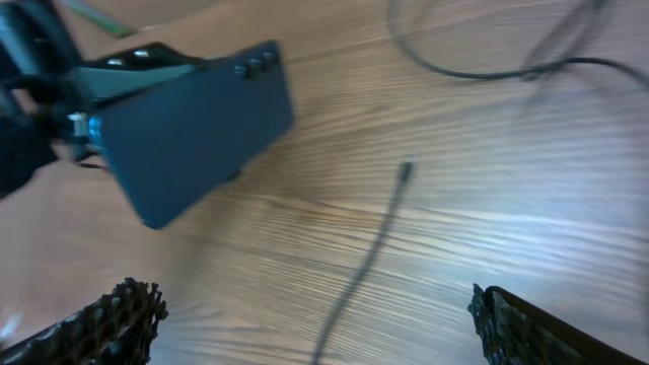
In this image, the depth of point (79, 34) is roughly 88 centimeters.
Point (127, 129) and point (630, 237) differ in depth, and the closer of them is point (127, 129).
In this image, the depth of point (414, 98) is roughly 38 centimeters.
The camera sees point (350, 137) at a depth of 41 centimeters.
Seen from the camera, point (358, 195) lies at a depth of 38 centimeters.
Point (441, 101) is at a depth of 36 centimeters.
